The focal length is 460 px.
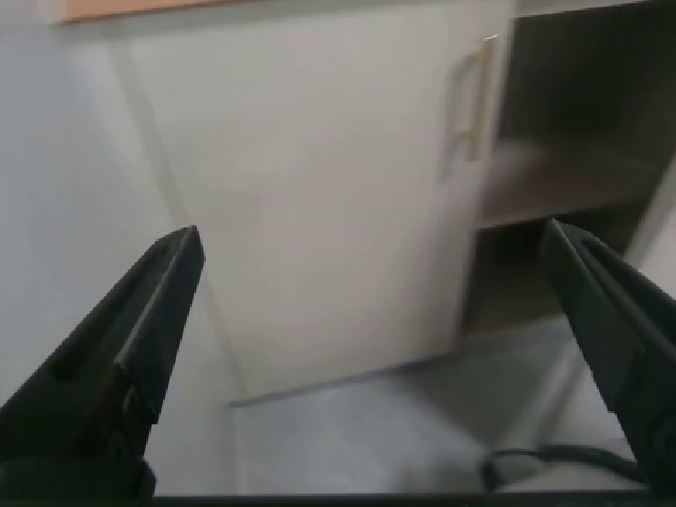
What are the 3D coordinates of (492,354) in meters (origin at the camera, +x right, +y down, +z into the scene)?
(0.331, 0.216, 0.978)

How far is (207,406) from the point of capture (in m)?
0.68

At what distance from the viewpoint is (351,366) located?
0.85 m

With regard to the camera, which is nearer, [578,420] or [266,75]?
[266,75]

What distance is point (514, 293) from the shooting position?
3.145 feet

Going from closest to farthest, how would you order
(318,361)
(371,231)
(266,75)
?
(266,75) → (371,231) → (318,361)

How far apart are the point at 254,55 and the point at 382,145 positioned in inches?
7.21

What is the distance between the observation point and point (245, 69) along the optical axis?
457mm

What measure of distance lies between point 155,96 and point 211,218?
16.0cm

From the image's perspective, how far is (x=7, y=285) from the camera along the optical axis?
23.9 centimetres

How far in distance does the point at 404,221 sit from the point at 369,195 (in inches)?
3.03

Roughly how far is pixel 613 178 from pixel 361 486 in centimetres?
69.4

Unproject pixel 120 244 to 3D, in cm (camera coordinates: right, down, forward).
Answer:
(-19.3, -0.8, 41.1)

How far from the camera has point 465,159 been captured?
0.60 meters

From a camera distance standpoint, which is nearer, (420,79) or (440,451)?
(420,79)

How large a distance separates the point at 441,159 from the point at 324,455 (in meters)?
0.59

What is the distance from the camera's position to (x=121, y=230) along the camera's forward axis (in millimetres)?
421

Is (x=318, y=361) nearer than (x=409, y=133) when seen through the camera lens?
No

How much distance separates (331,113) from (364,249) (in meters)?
0.22

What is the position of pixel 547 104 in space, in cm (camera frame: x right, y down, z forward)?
(43.3, -30.6, 94.8)

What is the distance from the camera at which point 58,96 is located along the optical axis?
1.097 ft

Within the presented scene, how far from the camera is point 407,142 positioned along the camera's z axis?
0.56 meters

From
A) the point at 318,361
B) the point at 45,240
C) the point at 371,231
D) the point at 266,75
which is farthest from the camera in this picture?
the point at 318,361
